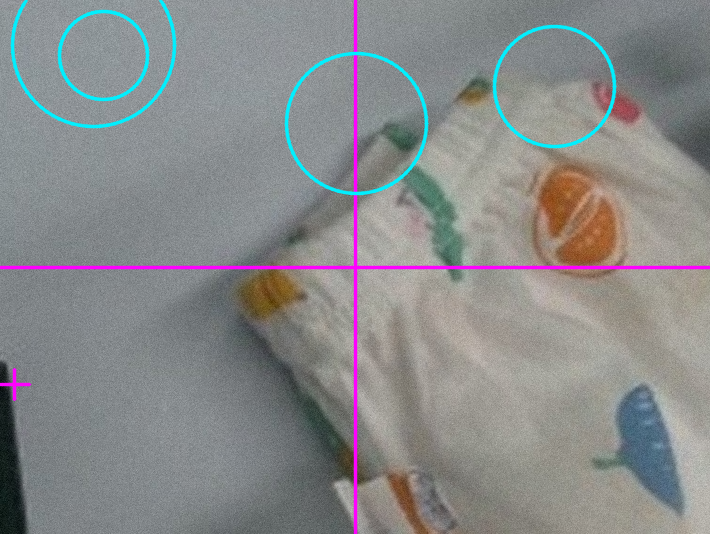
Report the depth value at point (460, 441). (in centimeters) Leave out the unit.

14.8

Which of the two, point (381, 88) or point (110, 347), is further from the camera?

point (381, 88)

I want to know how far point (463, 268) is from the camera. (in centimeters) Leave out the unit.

16.9

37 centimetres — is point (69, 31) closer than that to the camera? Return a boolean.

true

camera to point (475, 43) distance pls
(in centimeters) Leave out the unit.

26.7

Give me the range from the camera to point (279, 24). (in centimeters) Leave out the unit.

24.0

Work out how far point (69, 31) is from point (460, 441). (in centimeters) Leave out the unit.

14.3

